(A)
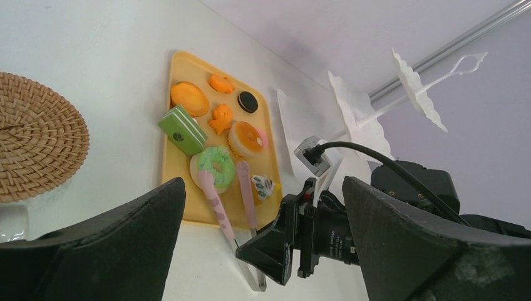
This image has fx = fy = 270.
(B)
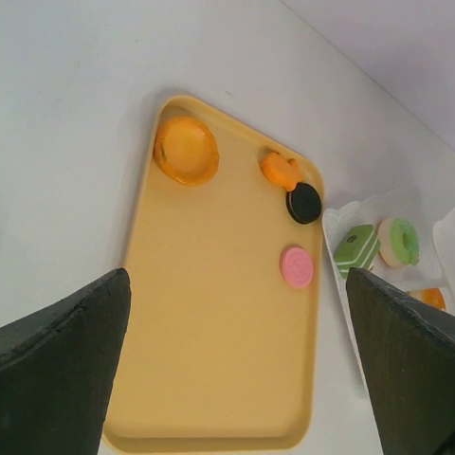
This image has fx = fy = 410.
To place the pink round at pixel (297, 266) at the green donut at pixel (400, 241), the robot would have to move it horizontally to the right in the image.
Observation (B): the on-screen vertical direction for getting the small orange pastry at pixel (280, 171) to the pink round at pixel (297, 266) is down
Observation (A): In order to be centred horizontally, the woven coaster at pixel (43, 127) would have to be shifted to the right.
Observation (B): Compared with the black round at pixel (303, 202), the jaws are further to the left in the image.
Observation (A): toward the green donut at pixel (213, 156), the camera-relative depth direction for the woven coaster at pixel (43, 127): farther
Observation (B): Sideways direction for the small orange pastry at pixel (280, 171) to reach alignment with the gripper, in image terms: left.
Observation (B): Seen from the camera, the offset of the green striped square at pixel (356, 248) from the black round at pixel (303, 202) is 7 centimetres right, 5 centimetres down and 2 centimetres forward.
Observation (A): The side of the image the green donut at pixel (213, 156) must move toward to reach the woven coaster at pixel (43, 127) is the left.
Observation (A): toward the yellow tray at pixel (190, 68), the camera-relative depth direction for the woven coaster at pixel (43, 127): farther
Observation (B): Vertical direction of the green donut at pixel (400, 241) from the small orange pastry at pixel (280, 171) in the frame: down
